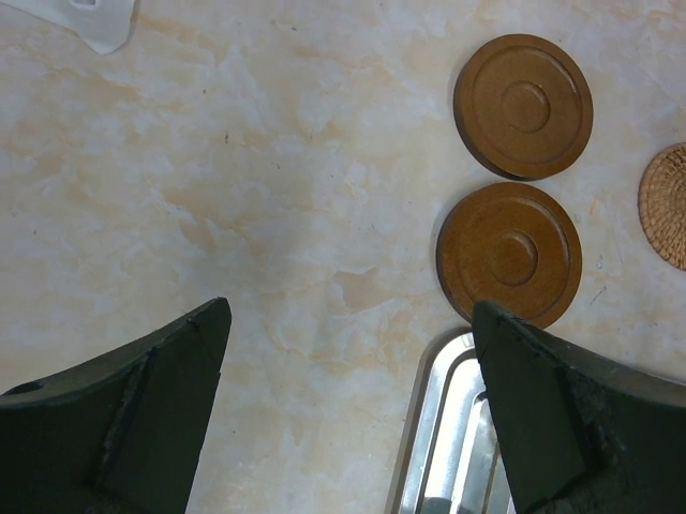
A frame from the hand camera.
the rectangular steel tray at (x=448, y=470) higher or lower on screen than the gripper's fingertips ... lower
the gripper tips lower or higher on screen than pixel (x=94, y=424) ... higher
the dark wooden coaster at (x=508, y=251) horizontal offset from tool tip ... right by 4 inches
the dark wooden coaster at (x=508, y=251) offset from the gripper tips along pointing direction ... 5 inches
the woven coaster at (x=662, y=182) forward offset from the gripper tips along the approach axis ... 7 inches
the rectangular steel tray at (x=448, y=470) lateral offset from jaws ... right by 3 inches
